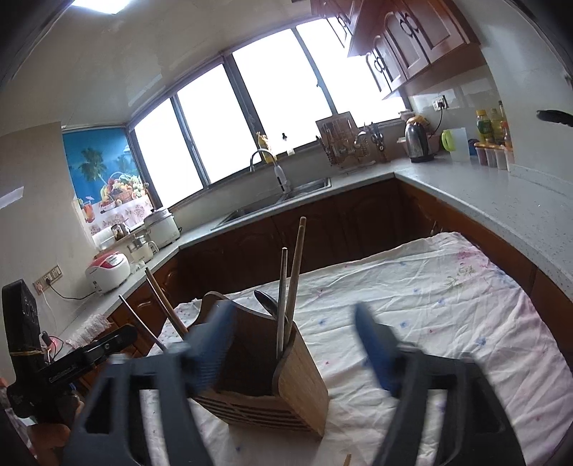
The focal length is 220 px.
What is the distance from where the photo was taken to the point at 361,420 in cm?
18.3

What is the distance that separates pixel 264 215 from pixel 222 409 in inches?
42.47

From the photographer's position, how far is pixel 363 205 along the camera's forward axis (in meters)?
1.113

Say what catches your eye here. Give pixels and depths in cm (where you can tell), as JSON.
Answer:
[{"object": "thin metal utensil", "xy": [141, 323]}, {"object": "wooden chopstick", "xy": [296, 265]}, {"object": "white flowered cloth", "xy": [430, 287], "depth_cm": 32.2}, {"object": "rice cooker", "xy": [107, 272], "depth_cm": 97.2}, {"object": "L-shaped grey counter", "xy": [484, 190]}, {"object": "metal rod", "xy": [283, 287]}]

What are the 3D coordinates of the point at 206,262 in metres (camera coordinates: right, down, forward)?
(-0.567, 0.110, 1.400)

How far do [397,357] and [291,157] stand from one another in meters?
1.679

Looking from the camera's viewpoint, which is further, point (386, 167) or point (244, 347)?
point (386, 167)

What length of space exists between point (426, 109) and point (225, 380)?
1851 millimetres

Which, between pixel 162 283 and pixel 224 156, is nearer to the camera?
pixel 162 283

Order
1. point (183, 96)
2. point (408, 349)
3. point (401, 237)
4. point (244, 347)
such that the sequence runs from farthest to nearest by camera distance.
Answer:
1. point (183, 96)
2. point (401, 237)
3. point (244, 347)
4. point (408, 349)

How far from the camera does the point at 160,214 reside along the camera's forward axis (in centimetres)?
157.5

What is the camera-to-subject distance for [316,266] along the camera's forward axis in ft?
4.309

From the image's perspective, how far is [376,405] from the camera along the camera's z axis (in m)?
0.194

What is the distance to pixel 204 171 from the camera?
190.2 centimetres

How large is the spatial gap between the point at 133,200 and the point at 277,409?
2311 millimetres

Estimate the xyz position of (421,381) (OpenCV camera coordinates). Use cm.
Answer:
(4.6, 4.8, 5.7)

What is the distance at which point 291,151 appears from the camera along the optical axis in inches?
62.32

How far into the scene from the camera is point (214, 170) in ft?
6.242
